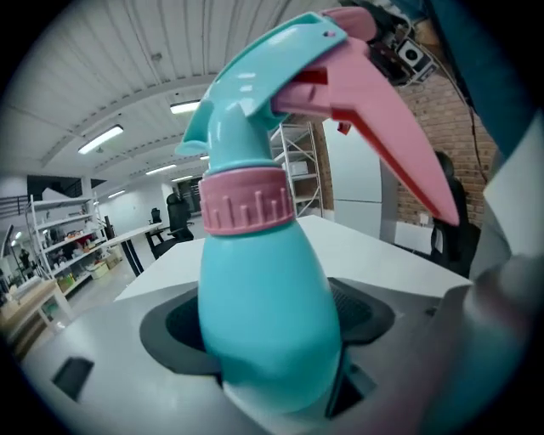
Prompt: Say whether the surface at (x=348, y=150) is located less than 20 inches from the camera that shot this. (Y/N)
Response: N.

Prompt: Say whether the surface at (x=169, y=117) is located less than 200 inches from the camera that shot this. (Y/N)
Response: Y.

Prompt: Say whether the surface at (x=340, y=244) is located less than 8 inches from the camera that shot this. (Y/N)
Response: N.

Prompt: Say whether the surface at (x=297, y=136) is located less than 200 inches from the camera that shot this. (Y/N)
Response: Y.

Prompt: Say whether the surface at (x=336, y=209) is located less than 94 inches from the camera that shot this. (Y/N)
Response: Y.

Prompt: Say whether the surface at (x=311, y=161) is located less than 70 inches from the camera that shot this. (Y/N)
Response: N.

